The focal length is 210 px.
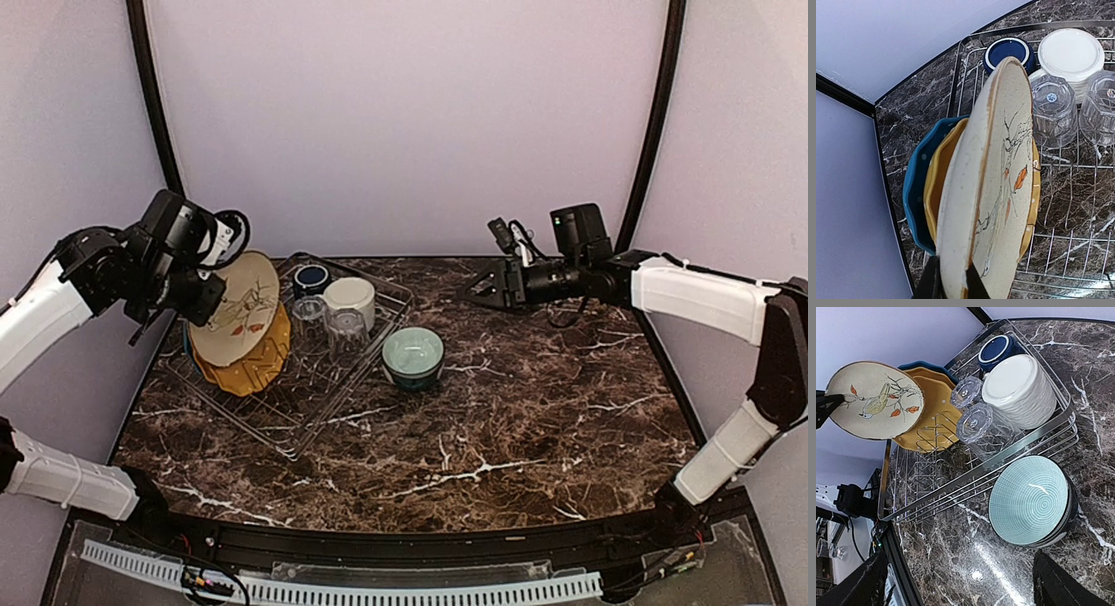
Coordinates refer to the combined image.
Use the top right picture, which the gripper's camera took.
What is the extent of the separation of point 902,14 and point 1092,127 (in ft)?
1.468

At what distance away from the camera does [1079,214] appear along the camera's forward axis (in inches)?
11.76

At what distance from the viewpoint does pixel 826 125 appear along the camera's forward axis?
0.443 m

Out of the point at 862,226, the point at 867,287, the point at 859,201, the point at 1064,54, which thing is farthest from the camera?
the point at 859,201

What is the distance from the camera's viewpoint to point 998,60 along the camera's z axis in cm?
30.8

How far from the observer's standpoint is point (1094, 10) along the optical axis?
369 millimetres

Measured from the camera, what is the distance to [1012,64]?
0.378 ft

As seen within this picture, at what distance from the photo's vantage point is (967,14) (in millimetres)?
463

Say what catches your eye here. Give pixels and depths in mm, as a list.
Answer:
- leaf plate [997, 180]: 143 mm

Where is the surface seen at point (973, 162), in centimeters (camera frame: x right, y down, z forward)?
(0.3, 0.5, 7.3)

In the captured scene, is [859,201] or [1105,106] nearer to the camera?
[1105,106]

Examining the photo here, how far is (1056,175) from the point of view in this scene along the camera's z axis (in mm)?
332

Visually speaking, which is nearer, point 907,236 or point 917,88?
point 907,236

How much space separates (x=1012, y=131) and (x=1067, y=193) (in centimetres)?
20.9

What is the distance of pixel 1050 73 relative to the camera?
27.0cm

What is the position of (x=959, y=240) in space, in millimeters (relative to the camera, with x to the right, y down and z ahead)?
(-2, 31, 68)

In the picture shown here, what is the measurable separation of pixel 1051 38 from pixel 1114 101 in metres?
0.133

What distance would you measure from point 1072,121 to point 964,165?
24.8 cm
